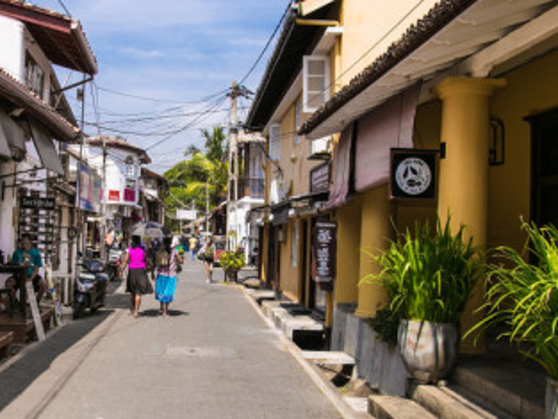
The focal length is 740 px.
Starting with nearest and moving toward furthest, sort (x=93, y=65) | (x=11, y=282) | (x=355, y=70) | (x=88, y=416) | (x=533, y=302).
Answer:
(x=533, y=302) < (x=88, y=416) < (x=11, y=282) < (x=355, y=70) < (x=93, y=65)

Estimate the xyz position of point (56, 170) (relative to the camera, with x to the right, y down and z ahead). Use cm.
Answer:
(-413, -73, 1332)

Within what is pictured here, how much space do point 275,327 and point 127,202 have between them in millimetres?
28356

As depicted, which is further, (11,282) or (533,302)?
(11,282)

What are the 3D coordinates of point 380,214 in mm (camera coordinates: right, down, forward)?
(1429, 76, 10831)

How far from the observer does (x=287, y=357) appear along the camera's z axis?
1216 centimetres

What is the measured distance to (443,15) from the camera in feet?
21.4

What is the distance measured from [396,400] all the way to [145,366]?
396 cm

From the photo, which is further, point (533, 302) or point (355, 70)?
point (355, 70)

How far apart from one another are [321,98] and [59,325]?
24.5 ft

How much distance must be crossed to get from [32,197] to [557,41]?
1267 cm

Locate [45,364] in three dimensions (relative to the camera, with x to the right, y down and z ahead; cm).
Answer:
(-329, 219, 1009)

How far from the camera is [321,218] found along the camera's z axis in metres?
17.3

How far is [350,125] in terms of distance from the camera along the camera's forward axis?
12.1 m

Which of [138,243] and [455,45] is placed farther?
[138,243]

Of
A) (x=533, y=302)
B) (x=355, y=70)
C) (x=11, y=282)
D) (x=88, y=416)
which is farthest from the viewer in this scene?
(x=355, y=70)

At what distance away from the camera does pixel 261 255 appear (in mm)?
30703

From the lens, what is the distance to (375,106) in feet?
35.0

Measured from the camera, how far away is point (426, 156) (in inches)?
347

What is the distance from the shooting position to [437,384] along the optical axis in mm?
7591

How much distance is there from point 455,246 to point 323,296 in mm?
9430

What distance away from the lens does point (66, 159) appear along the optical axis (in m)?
22.8

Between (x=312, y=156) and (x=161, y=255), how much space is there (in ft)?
16.0
